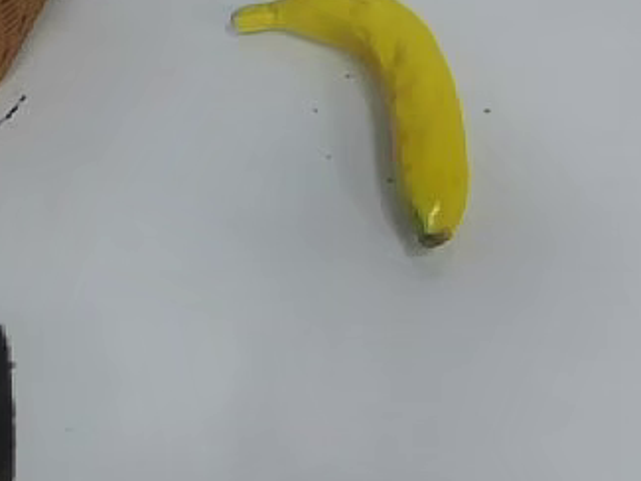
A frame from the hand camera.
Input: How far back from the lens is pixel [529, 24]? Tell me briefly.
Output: Pixel [529, 24] appears at a camera distance of 54.0 centimetres.
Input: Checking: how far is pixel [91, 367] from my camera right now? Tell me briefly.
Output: The photo places pixel [91, 367] at a depth of 40.6 centimetres.
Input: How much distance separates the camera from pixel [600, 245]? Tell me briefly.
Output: Pixel [600, 245] sits 44.1 centimetres from the camera.
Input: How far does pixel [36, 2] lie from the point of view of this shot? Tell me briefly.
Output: From the lens, pixel [36, 2] is about 51.5 centimetres away.
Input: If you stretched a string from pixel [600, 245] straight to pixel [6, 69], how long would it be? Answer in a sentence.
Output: The segment joining pixel [600, 245] and pixel [6, 69] has a length of 30.0 centimetres.
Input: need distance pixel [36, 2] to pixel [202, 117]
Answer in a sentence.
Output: Measured point to point, pixel [36, 2] and pixel [202, 117] are 10.8 centimetres apart.
